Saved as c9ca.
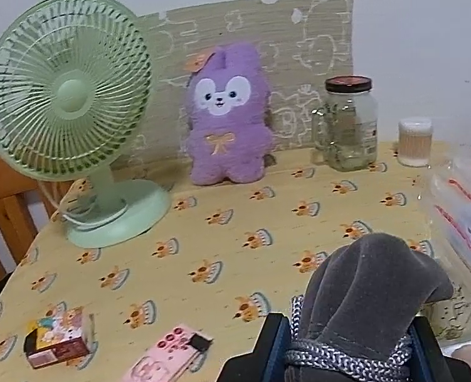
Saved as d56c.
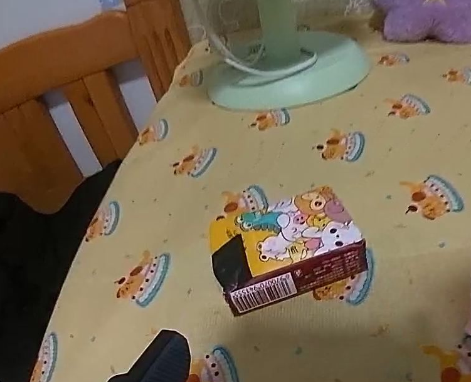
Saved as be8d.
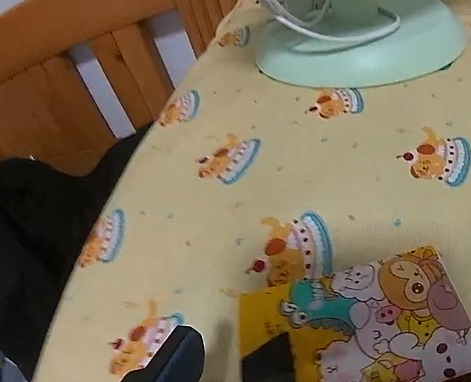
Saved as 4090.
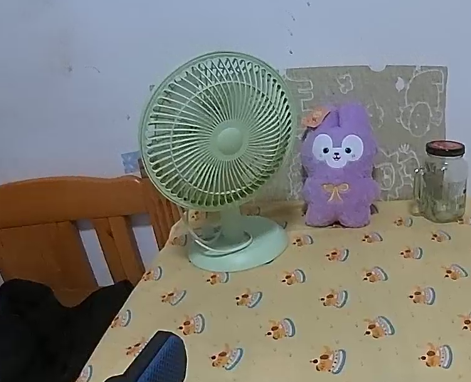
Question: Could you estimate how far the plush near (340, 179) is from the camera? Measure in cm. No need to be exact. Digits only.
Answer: 66

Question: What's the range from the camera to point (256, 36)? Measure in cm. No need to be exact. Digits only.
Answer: 72

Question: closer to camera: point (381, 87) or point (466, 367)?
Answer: point (466, 367)

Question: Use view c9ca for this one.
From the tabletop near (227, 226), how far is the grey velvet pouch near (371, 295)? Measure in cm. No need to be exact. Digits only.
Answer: 42

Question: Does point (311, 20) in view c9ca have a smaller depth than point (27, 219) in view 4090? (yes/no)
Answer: Yes.

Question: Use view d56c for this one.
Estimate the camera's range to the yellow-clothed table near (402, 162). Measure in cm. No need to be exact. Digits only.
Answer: 25

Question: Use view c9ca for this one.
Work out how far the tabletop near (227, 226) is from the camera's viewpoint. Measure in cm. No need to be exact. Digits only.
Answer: 51

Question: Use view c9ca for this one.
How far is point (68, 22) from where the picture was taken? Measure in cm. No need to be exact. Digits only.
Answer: 38

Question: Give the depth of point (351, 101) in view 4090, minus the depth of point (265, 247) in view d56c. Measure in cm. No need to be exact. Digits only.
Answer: 53

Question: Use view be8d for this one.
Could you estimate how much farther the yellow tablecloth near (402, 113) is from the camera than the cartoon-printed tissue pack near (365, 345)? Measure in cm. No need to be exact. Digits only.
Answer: 10

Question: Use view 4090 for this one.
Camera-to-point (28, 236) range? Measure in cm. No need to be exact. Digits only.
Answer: 96

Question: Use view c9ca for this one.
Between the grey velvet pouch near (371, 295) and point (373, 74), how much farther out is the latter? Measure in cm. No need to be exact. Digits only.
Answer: 55

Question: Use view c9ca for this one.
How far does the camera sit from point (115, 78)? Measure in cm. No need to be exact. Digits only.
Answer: 43

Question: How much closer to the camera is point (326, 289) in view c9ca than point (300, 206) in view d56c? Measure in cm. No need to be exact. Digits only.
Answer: 10

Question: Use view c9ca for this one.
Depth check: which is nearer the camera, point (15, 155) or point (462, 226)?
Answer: point (462, 226)

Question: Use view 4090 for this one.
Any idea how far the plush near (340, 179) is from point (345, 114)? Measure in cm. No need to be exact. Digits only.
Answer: 13

